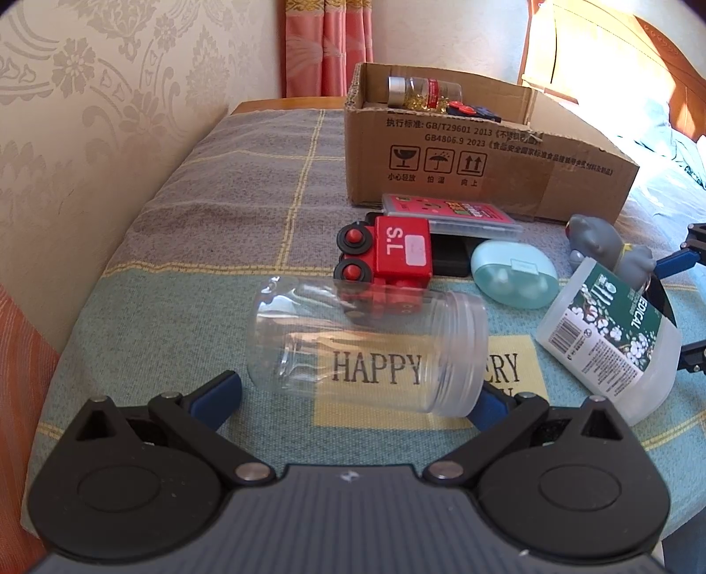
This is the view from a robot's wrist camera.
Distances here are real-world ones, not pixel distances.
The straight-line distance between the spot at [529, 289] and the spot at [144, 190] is 32.6 centimeters.
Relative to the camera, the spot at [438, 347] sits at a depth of 11.6 centimeters.
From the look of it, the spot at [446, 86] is 33.3 centimeters from the camera.
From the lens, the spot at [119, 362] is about 15.1 centimeters away.
